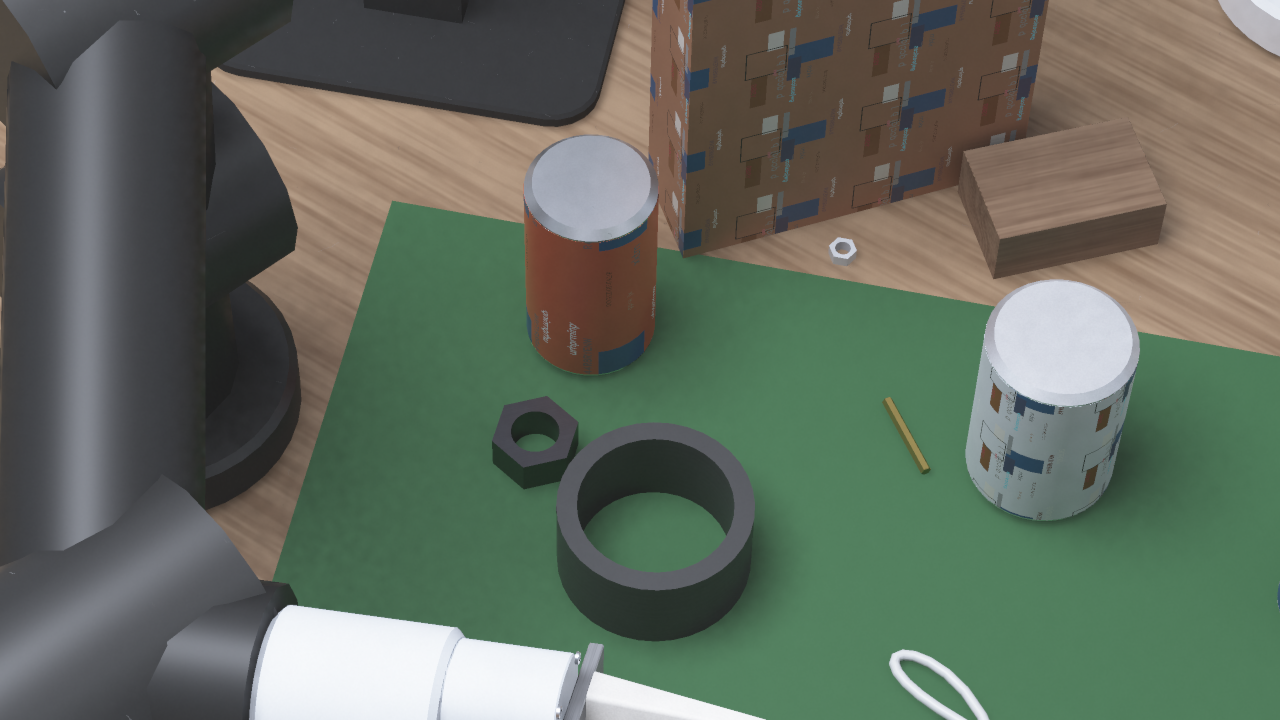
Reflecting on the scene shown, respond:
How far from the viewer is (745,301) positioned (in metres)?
1.789

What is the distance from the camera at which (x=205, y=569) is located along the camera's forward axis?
1.315 meters

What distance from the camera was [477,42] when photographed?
6.149ft

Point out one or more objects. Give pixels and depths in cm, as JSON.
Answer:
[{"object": "can", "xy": [1051, 399], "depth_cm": 162.6}]

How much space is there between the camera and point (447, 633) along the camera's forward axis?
131.6 centimetres

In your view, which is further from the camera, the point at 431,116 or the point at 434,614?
the point at 431,116

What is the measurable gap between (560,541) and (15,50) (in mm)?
392

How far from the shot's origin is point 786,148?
1.756 meters

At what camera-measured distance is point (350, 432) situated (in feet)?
5.706

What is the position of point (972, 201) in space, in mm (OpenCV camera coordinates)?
(174, -83, 1807)

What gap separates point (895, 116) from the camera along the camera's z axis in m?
1.765

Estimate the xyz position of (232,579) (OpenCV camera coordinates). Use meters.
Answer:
(-0.156, 0.084, 1.317)

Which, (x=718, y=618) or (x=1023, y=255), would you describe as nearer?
(x=718, y=618)

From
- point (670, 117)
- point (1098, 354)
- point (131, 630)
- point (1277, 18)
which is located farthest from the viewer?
point (1277, 18)

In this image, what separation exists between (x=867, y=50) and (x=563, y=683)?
51.6cm

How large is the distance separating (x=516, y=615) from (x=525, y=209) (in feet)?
0.649

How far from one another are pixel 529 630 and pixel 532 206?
20.6cm

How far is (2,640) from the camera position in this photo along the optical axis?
129.2 cm
